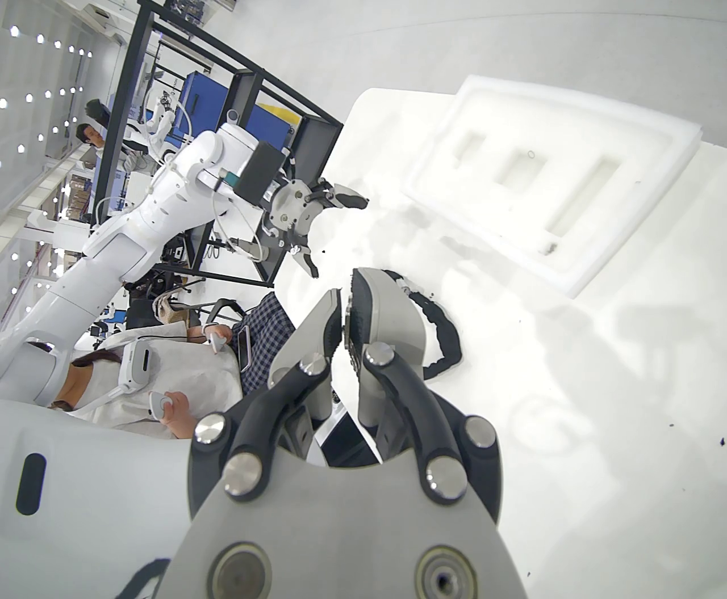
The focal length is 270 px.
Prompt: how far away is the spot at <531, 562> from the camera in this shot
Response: Roughly 29.8 centimeters

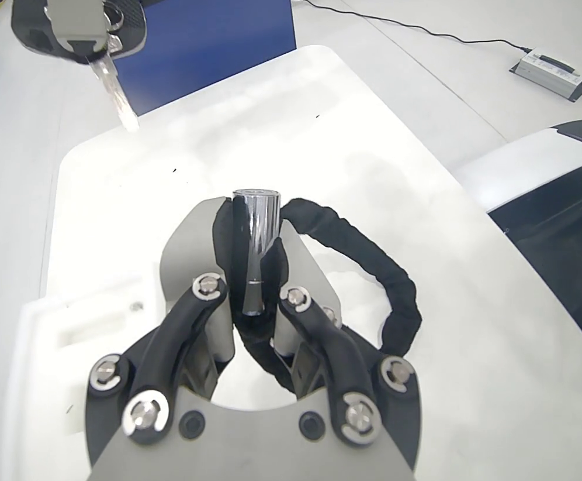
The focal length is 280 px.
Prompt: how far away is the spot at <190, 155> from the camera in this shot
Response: Roughly 46.6 centimeters

